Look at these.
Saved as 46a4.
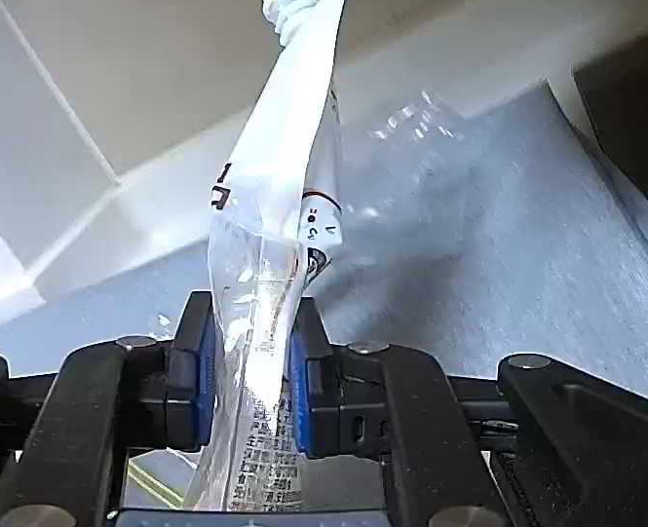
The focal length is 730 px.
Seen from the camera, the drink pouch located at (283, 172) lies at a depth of 14.0 cm.
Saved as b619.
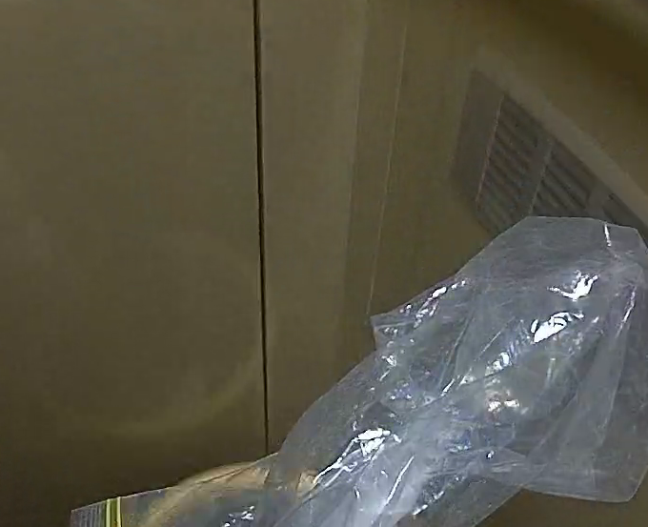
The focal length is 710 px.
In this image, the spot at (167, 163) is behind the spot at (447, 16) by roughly 9.4 cm.
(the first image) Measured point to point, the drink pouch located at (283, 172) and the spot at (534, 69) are 34.9 cm apart.
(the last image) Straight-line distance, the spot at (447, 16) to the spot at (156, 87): 17.0 cm.
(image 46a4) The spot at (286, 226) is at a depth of 13.5 cm.
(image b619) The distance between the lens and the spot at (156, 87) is 40.5 cm.
